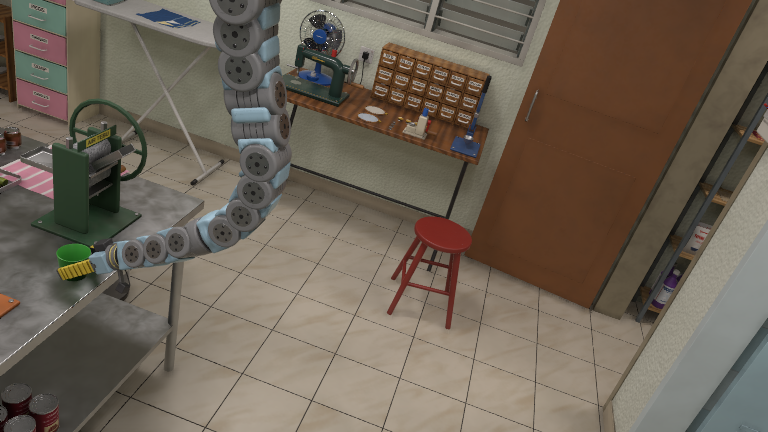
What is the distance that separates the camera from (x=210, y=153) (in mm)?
4021

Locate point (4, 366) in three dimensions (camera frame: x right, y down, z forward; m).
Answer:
(-0.828, 0.328, 1.308)

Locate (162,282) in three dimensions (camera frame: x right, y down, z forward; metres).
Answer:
(-1.039, 0.312, 2.814)

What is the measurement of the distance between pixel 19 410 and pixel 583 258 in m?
2.75

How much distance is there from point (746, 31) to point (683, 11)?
0.943 ft

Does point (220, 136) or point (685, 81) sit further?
point (220, 136)

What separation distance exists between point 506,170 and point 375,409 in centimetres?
155.5

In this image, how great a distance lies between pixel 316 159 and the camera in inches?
152.04

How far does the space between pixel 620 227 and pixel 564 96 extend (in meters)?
0.78

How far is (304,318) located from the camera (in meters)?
2.84

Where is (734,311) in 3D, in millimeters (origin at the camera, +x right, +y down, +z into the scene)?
(1202, 328, 2057)

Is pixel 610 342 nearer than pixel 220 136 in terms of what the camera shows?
Yes

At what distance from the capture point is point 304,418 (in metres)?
2.34

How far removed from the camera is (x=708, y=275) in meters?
2.22

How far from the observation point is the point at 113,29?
382.0 centimetres

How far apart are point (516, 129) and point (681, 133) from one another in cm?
80.5

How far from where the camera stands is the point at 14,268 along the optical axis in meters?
1.55

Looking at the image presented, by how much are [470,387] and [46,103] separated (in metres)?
3.15

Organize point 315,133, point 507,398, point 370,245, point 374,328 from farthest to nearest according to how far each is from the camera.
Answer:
point 315,133 → point 370,245 → point 374,328 → point 507,398

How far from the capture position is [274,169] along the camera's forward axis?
1270 mm

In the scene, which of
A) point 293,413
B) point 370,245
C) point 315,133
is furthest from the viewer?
point 315,133

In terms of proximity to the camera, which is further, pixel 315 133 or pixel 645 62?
pixel 315 133

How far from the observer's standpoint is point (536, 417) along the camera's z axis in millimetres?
2656
